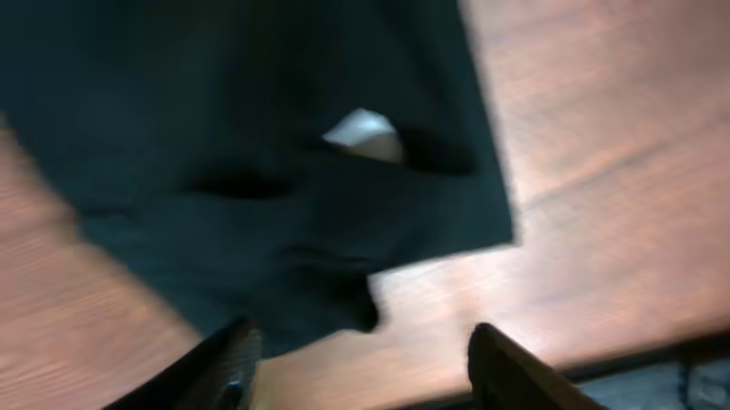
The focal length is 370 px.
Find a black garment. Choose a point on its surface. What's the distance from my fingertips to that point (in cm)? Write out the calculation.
Where the fingertips would meet: pixel (363, 336), depth ~ 9.5 cm
Black garment: pixel (176, 97), depth ~ 19.4 cm
Forward = object depth - fingertip depth = 19.4 - 9.5 = 9.9 cm
Right of the fingertips ~ -10.0 cm
Down from the fingertips ~ -9.1 cm
Straight-line distance = sqrt(forward**2 + right**2 + down**2) = sqrt(9.9**2 + (-10.0)**2 + (-9.1)**2) = 16.8 cm
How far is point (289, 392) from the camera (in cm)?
34.1
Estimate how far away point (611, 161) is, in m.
0.22
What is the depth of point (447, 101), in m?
0.19
